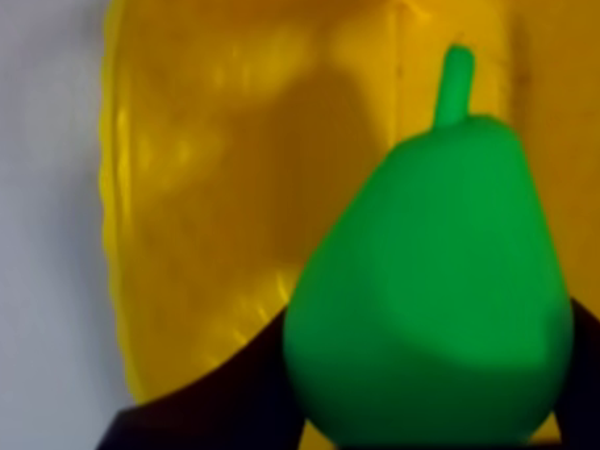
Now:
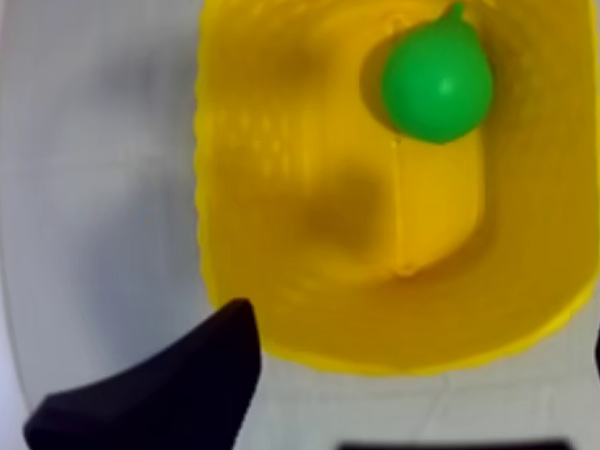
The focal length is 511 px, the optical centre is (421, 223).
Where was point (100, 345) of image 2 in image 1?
[44, 387]
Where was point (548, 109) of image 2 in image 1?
out of view
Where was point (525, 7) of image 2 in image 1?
[588, 3]
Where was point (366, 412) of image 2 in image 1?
out of view
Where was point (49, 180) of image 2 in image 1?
out of view
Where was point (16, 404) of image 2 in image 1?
out of view
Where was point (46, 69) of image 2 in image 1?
out of view
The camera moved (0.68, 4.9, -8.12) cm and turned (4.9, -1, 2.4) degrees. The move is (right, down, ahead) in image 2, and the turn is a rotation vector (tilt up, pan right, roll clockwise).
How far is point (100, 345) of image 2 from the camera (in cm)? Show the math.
In image 1: (44, 387)
Lens distortion: too large to triangulate
Depth: about 34.4 cm
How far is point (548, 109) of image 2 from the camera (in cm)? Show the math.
In image 1: out of view, so can't triangulate
Depth: about 27.1 cm
